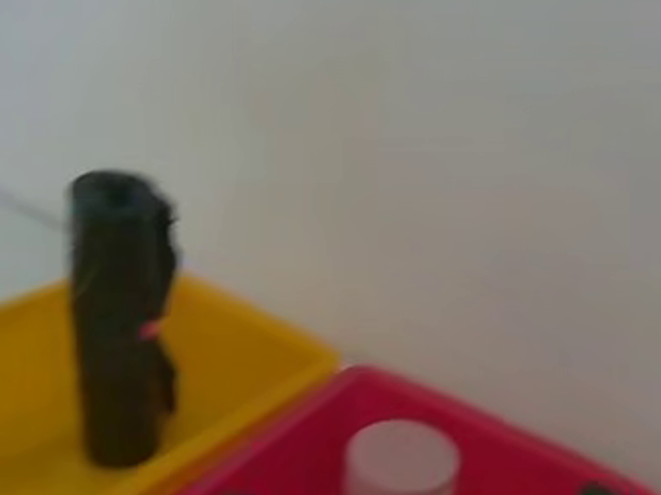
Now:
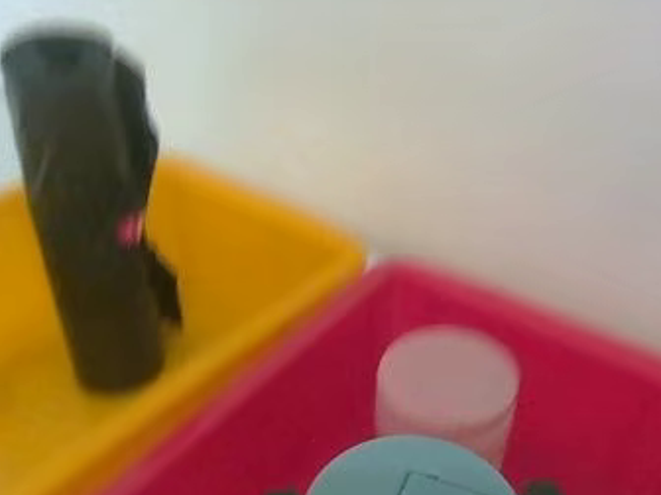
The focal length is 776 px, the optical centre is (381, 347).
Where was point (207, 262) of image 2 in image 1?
[201, 360]
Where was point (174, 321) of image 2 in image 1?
[169, 411]
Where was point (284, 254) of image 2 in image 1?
[269, 356]
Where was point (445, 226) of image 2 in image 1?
[402, 341]
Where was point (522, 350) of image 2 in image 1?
[463, 439]
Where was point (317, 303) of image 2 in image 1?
[299, 396]
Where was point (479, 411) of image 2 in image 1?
[426, 482]
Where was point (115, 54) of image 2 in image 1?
[153, 190]
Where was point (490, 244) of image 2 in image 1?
[439, 357]
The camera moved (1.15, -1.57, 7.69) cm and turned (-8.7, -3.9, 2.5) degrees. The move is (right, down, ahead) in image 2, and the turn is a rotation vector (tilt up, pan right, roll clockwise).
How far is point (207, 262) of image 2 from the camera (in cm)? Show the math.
Same point in image 1: (201, 360)
Lens distortion: small
Corrected for the turn = (201, 360) rotated by (8.7, 3.9, -2.5) degrees = (253, 249)
Disparity in x = 253 − 207 = 46 px
Pixels from centre = 253 − 381 = -128 px
Depth = (focal length × move right − pixels from centre × move ahead) / disparity = (776 × 1.15 − (-128) × 7.69) / 46 = (892.4 − (-984.32)) / 46 = 1876.72 / 46 = 40.8 cm
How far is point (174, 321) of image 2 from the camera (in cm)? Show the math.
Same point in image 1: (169, 411)
Lens distortion: small
Corrected for the turn = (169, 411) rotated by (8.7, 3.9, -2.5) degrees = (226, 301)
Disparity in x = 226 − 174 = 52 px
Pixels from centre = 226 − 381 = -155 px
Depth = (focal length × move right − pixels from centre × move ahead) / disparity = (776 × 1.15 − (-155) × 7.69) / 52 = (892.4 − (-1191.95)) / 52 = 2084.35 / 52 = 40.1 cm
